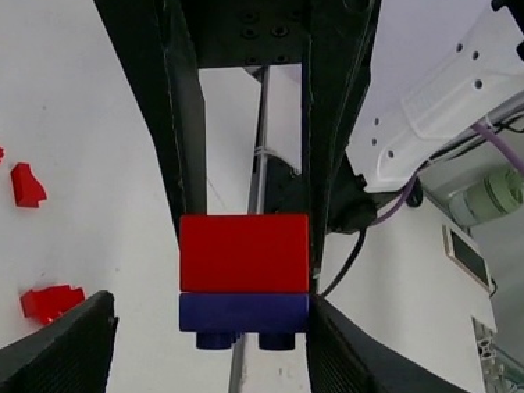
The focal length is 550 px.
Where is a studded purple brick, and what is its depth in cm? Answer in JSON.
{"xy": [243, 311], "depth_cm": 13.0}
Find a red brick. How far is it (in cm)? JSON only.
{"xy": [243, 250], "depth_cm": 13.2}
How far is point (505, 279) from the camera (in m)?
1.382
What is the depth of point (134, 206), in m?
0.512
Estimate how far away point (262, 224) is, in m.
0.132
